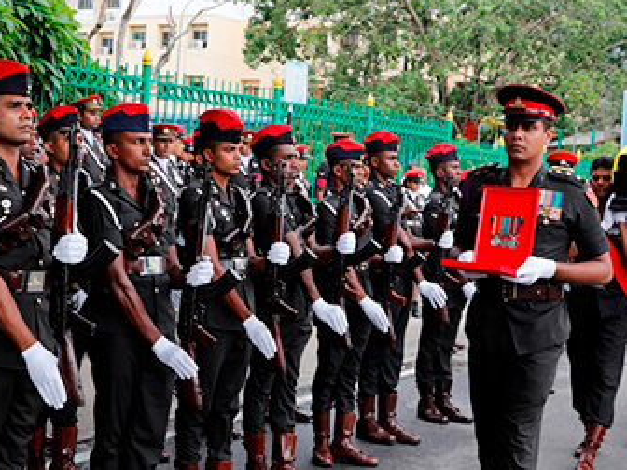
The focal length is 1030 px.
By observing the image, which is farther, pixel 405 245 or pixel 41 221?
pixel 405 245

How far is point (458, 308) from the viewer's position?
327 inches

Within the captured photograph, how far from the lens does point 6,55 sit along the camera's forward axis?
982 cm

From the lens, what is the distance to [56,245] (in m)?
4.00

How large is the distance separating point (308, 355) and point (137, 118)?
20.6ft

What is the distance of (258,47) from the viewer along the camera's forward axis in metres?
24.0

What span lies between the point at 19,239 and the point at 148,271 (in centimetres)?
71

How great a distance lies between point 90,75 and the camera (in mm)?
10690

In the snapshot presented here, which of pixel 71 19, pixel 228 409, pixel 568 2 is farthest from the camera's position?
pixel 568 2

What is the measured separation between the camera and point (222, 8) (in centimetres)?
4642

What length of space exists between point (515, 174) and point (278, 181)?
1.50 metres

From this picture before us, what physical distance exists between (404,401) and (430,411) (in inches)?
25.6

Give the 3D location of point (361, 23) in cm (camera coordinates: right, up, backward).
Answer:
(108, 482, -2339)

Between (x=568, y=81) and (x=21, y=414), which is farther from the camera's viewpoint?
(x=568, y=81)

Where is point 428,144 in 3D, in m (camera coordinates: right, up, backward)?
(1.96, 1.55, -17.58)

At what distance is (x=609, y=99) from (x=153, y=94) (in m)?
18.3

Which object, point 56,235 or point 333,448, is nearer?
point 56,235

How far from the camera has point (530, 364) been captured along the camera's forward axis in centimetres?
436

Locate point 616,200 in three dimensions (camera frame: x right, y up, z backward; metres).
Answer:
(2.03, 0.23, -6.93)

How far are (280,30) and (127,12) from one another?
12.7ft

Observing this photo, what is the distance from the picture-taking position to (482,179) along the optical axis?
461 centimetres

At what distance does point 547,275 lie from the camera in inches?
167

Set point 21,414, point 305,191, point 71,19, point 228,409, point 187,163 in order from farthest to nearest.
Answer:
point 71,19
point 187,163
point 305,191
point 228,409
point 21,414
